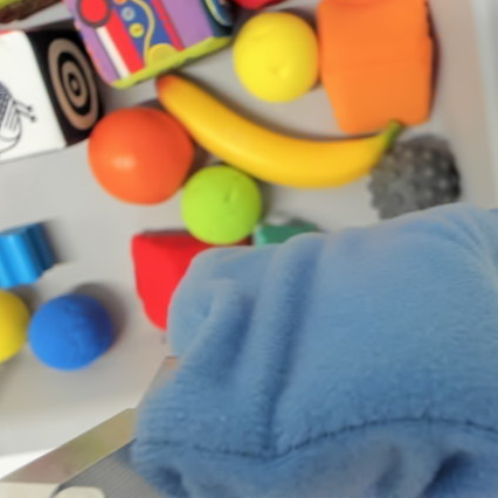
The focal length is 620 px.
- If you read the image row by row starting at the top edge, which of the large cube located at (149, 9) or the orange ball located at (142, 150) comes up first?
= the large cube
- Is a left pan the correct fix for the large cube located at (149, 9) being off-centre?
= yes
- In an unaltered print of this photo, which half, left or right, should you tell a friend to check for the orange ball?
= left
